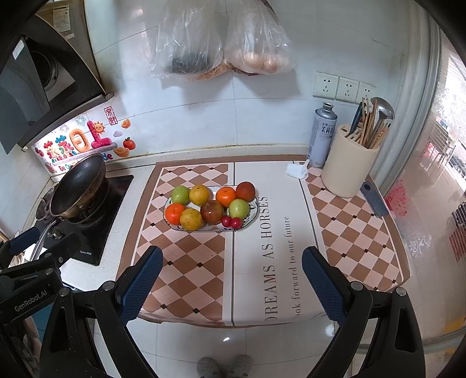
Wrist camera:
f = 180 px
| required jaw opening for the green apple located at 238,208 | 55 millimeters |
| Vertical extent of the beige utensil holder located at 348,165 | 189 millimeters |
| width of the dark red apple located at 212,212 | 60 millimeters |
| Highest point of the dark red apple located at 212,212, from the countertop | 63 millimeters |
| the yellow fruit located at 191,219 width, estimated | 57 millimeters |
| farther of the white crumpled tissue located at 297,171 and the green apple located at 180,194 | the white crumpled tissue |
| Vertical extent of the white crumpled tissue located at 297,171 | 37 millimeters |
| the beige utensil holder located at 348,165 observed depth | 434 millimeters |
